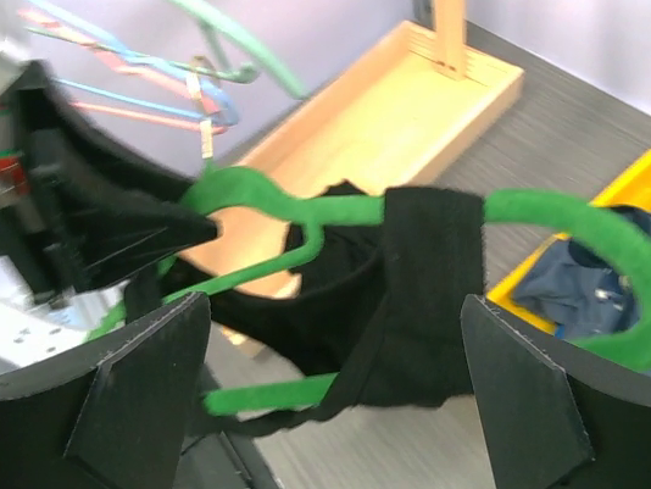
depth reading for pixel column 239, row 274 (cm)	25.3
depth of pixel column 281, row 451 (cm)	55.9
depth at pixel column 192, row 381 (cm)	13.3
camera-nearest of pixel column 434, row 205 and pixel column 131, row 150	pixel column 434, row 205
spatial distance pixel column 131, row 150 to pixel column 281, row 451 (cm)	42.2
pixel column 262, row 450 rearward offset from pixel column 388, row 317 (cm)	39.0
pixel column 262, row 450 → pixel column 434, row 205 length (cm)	48.1
